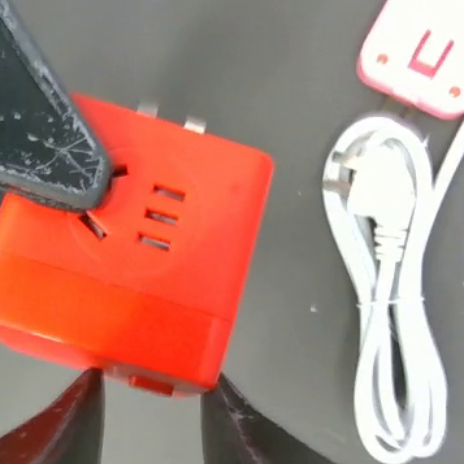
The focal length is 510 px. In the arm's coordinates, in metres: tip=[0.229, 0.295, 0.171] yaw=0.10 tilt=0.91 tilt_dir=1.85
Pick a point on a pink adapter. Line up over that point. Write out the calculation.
Pink adapter: pixel (434, 47)
Going straight down, the gripper lands at: (152, 377)
Gap right in the picture ≈ 0.114 m
Gap up in the picture ≈ 0.155 m
Picture right, in the arm's axes = (cos(yaw), sin(yaw)) = (cos(0.10), sin(0.10)) = (0.995, 0.100)
Picture up, in the arm's axes = (-sin(yaw), cos(yaw)) = (-0.100, 0.995)
Move = gap right * picture right + gap up * picture up = 0.114 * (0.995, 0.100) + 0.155 * (-0.100, 0.995) = (0.098, 0.166) m
Target = tip + move = (0.229, 0.295) + (0.098, 0.166) = (0.327, 0.461) m
Length of the move = sqrt(0.098^2 + 0.166^2) = 0.193 m
Lined up before the move (within 0.02 m)? 0.193 >= 0.02, so no
